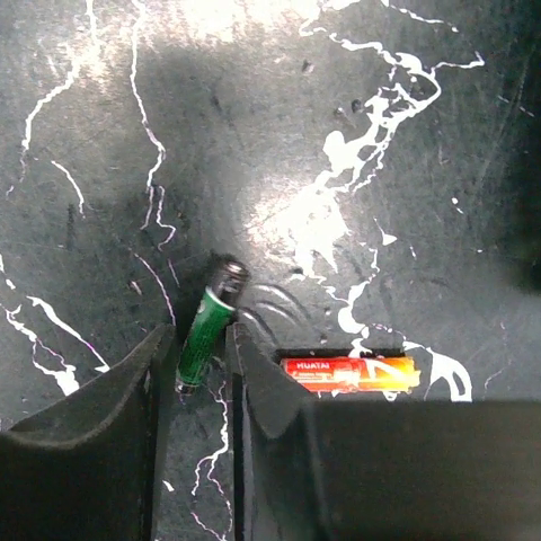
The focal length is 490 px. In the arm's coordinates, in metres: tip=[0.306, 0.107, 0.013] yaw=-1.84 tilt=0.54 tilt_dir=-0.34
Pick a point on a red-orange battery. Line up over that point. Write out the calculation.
Red-orange battery: at (344, 374)
Going straight down, the gripper lands at: (198, 332)
Gap right in the image: about 0.045 m
Gap up in the image: about -0.014 m
Image right, in the arm's axes = (cos(yaw), sin(yaw)) = (cos(-1.84), sin(-1.84)) = (-0.266, -0.964)
Image up, in the arm's axes = (-sin(yaw), cos(yaw)) = (0.964, -0.266)
Move = gap right * image right + gap up * image up = 0.045 * (-0.266, -0.964) + (-0.014) * (0.964, -0.266) = (-0.025, -0.040) m
Goal = tip + move = (0.306, 0.107) + (-0.025, -0.040) = (0.281, 0.067) m
Length of the move = sqrt((-0.025)^2 + (-0.040)^2) = 0.047 m
Lined up already (within 0.02 m)? 0.047 >= 0.02, so no
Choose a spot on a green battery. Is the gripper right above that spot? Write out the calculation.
Green battery: at (231, 276)
Going straight down, the gripper lands at: (198, 332)
Gap right in the image: about 0.010 m
Gap up in the image: about 0.017 m
Image right, in the arm's axes = (cos(yaw), sin(yaw)) = (cos(-1.84), sin(-1.84)) = (-0.266, -0.964)
Image up, in the arm's axes = (-sin(yaw), cos(yaw)) = (0.964, -0.266)
Move = gap right * image right + gap up * image up = 0.010 * (-0.266, -0.964) + 0.017 * (0.964, -0.266) = (0.014, -0.014) m
Goal = tip + move = (0.306, 0.107) + (0.014, -0.014) = (0.320, 0.093) m
Length of the move = sqrt(0.014^2 + (-0.014)^2) = 0.01980 m
Lined up (within 0.02 m)? 0.01980 < 0.02, so yes
